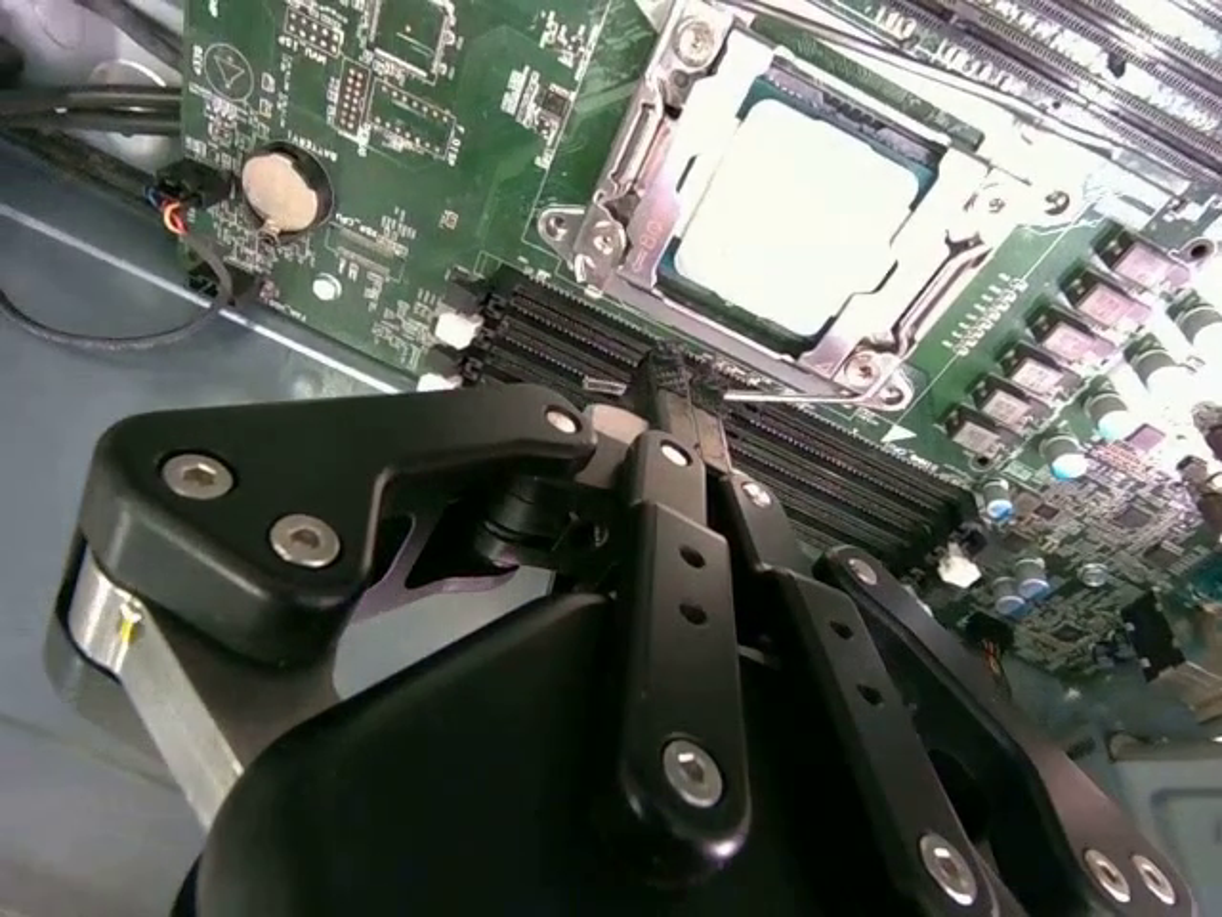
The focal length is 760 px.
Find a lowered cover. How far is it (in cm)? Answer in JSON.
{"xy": [659, 172], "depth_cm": 16.4}
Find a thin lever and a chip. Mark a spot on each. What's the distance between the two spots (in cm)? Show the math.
Thin lever: pixel (800, 396), depth ≈ 19.6 cm
Chip: pixel (793, 213), depth ≈ 16.3 cm
Difference across the image ≈ 3.8 cm
Depth difference = 19.6 - 16.3 = 3.3 cm
Total distance = √(difference across the image² + depth difference²) = √(3.8² + 3.3²) = 5.0 cm
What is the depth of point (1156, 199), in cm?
15.3
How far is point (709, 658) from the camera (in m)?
0.08
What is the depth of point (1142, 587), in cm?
21.4
